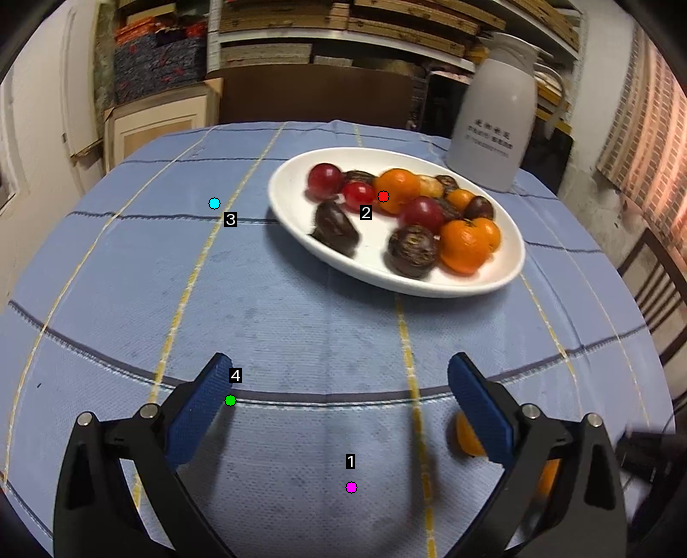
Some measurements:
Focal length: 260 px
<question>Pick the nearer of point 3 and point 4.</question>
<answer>Between point 3 and point 4, the one that comes first in depth is point 4.</answer>
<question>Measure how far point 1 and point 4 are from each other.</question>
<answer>The direct distance between point 1 and point 4 works out to 8.1 centimetres.</answer>
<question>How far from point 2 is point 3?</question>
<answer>Straight-line distance, point 3 to point 2: 18.0 centimetres.</answer>
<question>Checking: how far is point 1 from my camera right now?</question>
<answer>In camera coordinates, point 1 has a depth of 10.4 centimetres.</answer>
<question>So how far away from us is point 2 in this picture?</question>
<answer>Point 2 appears at a camera distance of 23.9 centimetres.</answer>
